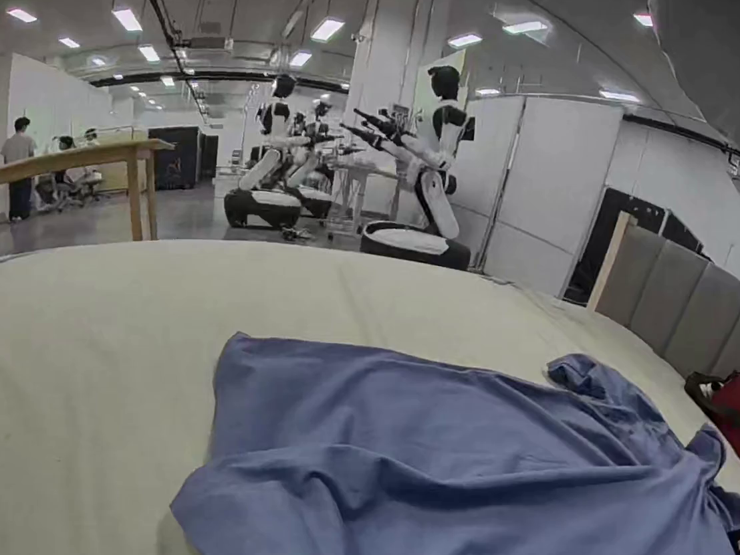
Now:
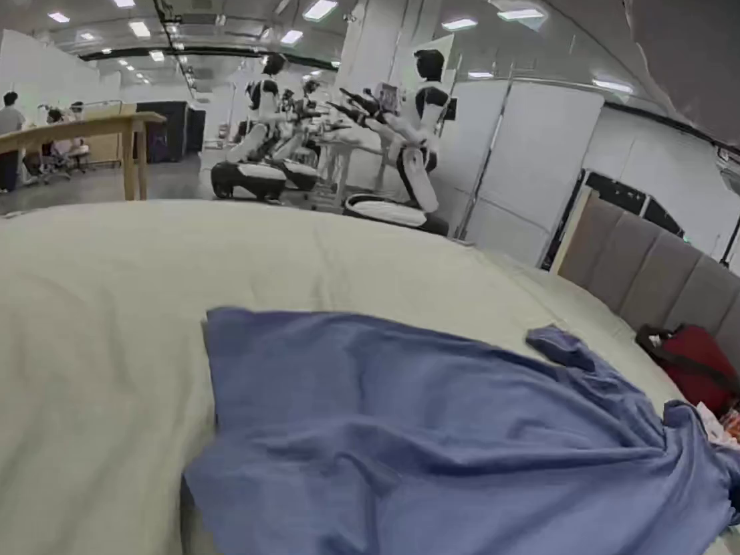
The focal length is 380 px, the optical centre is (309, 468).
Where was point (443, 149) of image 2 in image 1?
[460, 171]
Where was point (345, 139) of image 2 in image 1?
[359, 163]
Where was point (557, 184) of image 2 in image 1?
[580, 205]
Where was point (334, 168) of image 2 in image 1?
[349, 193]
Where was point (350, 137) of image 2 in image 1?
[365, 160]
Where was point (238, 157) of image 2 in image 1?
[252, 184]
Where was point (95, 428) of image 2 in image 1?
out of view
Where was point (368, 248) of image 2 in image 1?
[406, 304]
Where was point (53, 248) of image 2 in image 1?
[27, 315]
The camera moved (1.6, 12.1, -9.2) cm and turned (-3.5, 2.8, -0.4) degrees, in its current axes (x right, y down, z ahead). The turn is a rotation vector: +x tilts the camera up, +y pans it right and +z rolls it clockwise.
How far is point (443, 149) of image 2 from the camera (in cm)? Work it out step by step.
Same point in image 1: (460, 171)
Lens distortion: too large to triangulate
Depth by eye ≈ 279.7 cm
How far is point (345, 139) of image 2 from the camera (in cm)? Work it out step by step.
Same point in image 1: (359, 163)
Lens distortion: too large to triangulate
Depth by eye ≈ 262.0 cm
